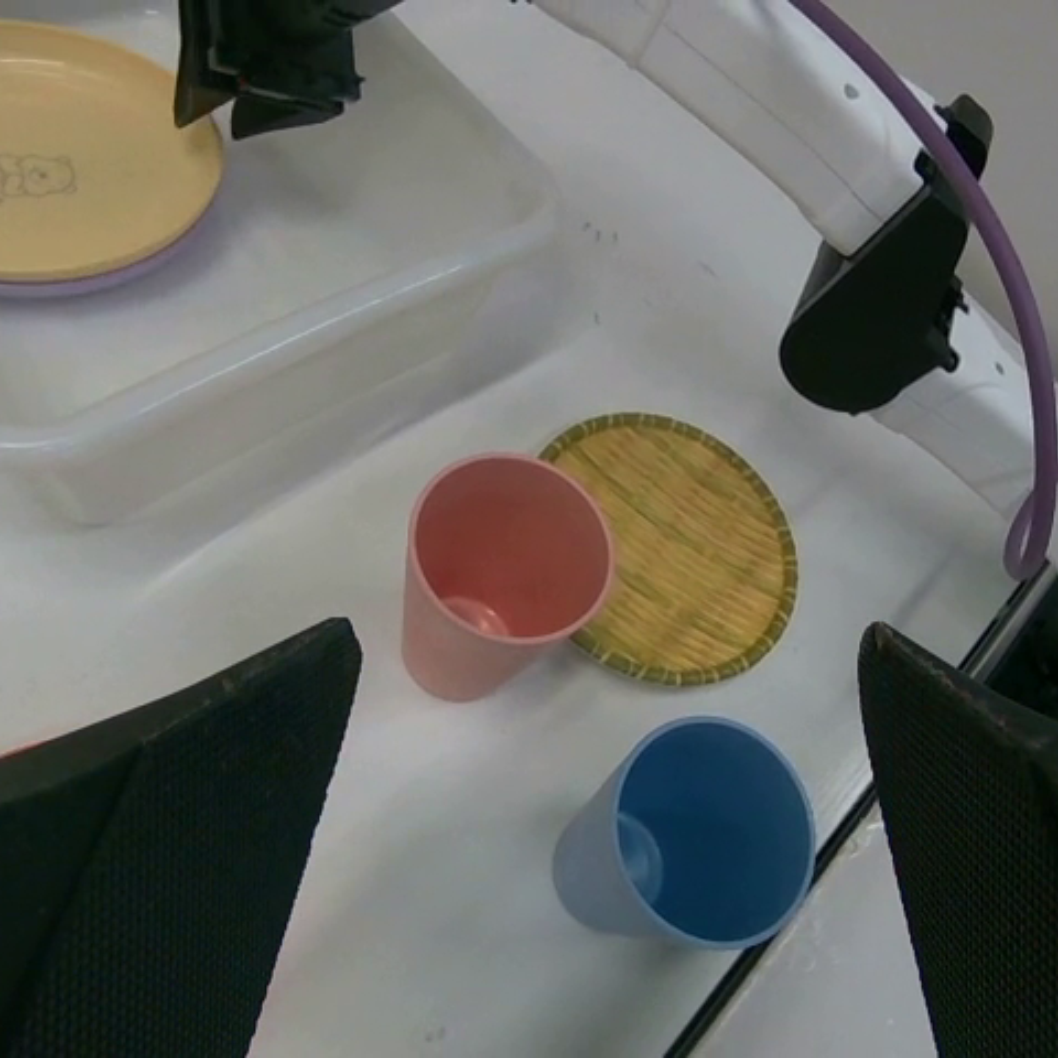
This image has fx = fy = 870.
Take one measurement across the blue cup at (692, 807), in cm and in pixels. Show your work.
Actual span ~ 8.5 cm
Edge pixels: (670, 940), (708, 719)
Apparent span = sqrt((708 - 670)**2 + (940 - 719)**2) = 224 px
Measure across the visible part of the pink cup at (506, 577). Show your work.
Actual span ~ 8.5 cm
Edge pixels: (406, 577), (613, 577)
Apparent span = 613 - 406 = 207 px
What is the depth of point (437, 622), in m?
0.35
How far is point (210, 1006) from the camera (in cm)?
9.8
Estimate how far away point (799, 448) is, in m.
0.61
